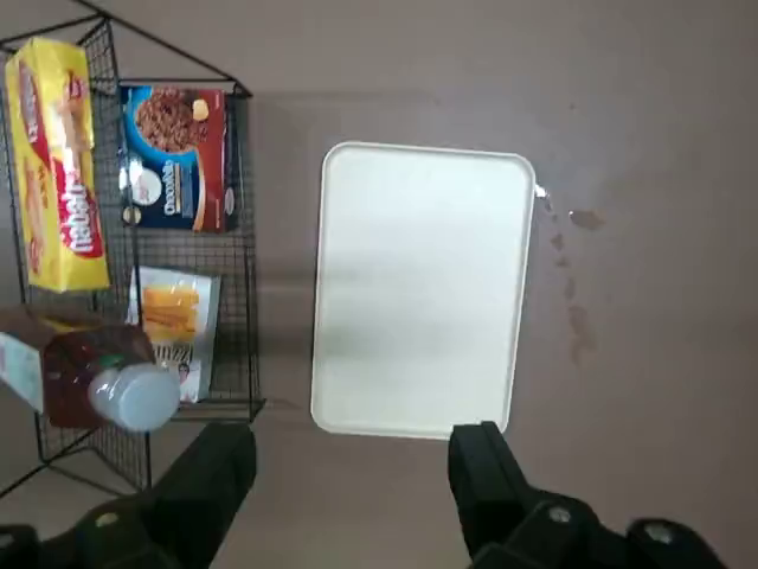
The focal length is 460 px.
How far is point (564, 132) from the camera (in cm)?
57.6
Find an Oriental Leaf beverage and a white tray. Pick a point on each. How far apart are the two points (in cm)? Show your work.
Oriental Leaf beverage: at (88, 381), depth ≈ 30.0 cm
White tray: at (413, 291), depth ≈ 60.5 cm
Difference in the image plane ≈ 24.3 cm
Depth difference = 60.5 - 30.0 = 30.5 cm
Total distance = √(difference in the image plane² + depth difference²) = √(24.3² + 30.5²) = 39.0 cm
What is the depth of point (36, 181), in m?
0.389
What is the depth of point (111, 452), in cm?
63.0
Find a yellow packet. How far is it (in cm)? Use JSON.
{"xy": [55, 166], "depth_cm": 36.4}
